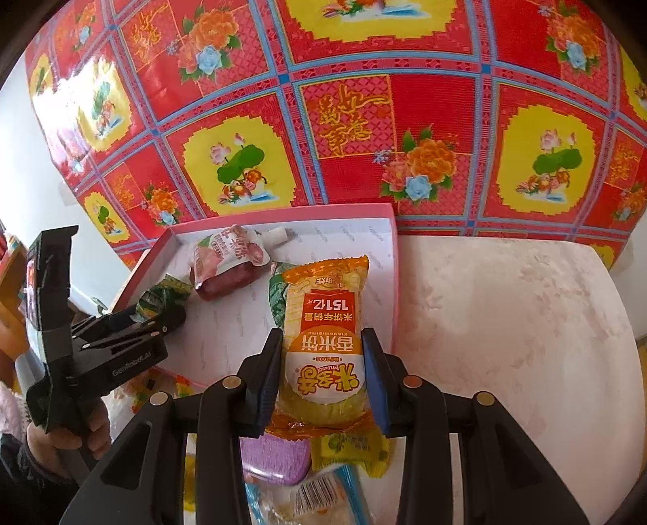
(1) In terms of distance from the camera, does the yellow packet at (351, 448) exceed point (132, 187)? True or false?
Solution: False.
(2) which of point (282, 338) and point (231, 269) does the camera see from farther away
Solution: point (231, 269)
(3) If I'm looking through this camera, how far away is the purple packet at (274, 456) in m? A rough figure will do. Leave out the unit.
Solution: 0.11
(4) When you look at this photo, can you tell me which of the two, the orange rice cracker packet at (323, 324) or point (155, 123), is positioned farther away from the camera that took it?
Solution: point (155, 123)
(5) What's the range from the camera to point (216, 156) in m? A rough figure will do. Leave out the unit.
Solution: 0.20
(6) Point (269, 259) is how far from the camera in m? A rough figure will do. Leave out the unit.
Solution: 0.23
